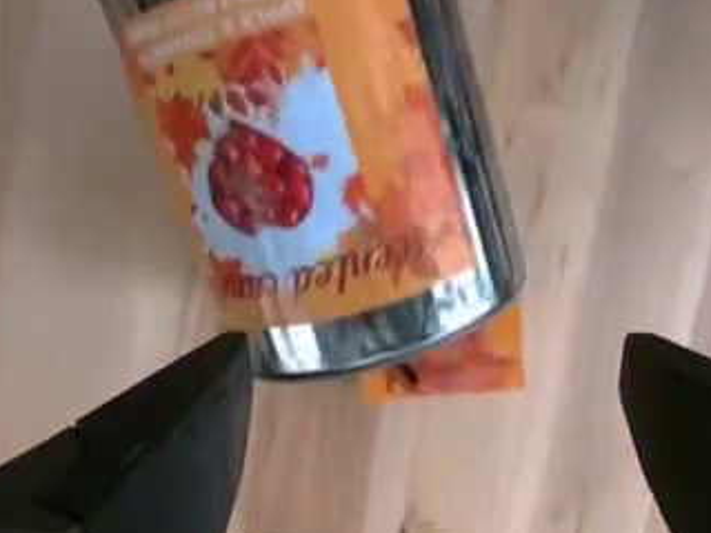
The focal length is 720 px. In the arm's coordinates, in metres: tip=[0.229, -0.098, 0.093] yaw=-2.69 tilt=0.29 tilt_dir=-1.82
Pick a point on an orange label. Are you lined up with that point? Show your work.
Orange label: pixel (314, 125)
Going straight down, the gripper lands at: (405, 308)
Offset right in the image ≈ -0.017 m
Offset up in the image ≈ 0.035 m
Image right, in the arm's axes = (cos(yaw), sin(yaw)) = (cos(-2.69), sin(-2.69)) = (-0.900, -0.436)
Image up, in the arm's axes = (-sin(yaw), cos(yaw)) = (0.436, -0.900)
Move = offset right × image right + offset up × image up = -0.017 × (-0.900, -0.436) + 0.035 × (0.436, -0.900) = (0.031, -0.024) m
New position = tip + move = (0.229, -0.098) + (0.031, -0.024) = (0.260, -0.122) m
Length of the move = √(0.031² + (-0.024)²) = 0.039 m
Lined up (within 0.02 m)? 0.039 ≥ 0.02, so no
